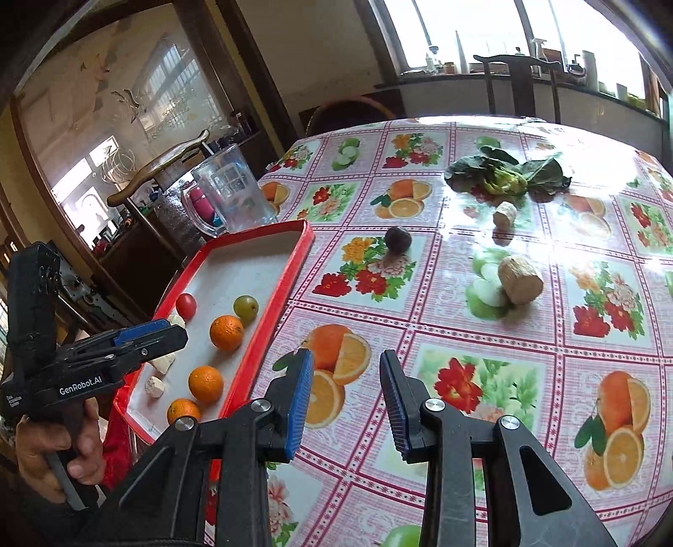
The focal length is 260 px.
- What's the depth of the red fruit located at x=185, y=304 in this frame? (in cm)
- 29.7 centimetres
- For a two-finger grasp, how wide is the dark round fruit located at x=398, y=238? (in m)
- 0.027 metres
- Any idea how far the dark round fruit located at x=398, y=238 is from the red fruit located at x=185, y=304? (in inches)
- 10.8 inches
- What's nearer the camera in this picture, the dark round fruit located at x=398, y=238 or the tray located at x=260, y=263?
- the dark round fruit
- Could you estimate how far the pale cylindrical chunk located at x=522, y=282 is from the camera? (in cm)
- 16.2 centimetres
